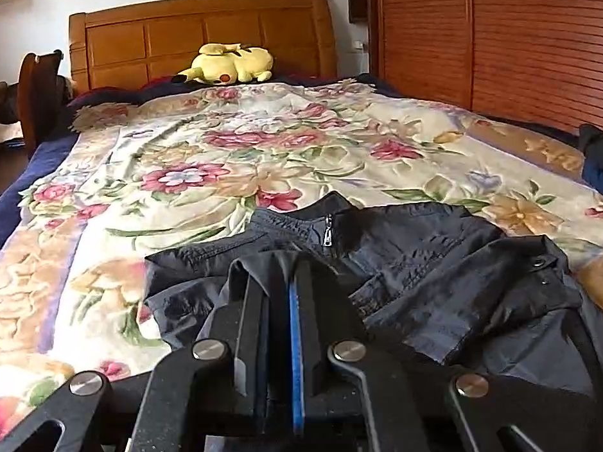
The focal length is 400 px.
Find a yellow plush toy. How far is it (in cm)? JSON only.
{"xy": [220, 62], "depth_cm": 178.6}
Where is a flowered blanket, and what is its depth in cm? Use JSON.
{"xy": [167, 172], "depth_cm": 91.2}
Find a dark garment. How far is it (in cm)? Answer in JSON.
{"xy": [435, 282], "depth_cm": 34.9}
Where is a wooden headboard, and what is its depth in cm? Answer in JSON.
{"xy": [124, 47], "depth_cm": 182.3}
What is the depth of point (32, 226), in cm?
66.3
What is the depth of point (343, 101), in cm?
158.0
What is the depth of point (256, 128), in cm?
129.7
